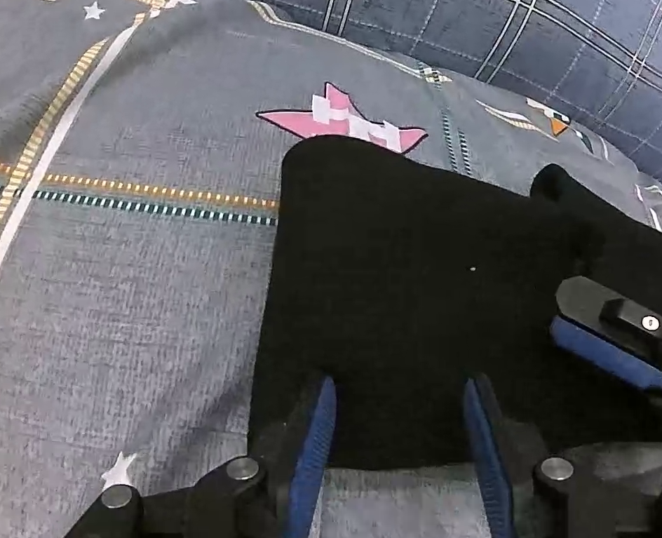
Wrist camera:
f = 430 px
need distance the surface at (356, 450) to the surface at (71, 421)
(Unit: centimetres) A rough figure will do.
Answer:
It comes to 10 cm.
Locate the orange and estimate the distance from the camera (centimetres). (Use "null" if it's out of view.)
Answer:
null
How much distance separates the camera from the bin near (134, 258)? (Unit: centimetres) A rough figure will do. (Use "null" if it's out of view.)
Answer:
null
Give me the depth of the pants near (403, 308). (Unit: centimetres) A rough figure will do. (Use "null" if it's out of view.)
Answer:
It's 15 cm away.
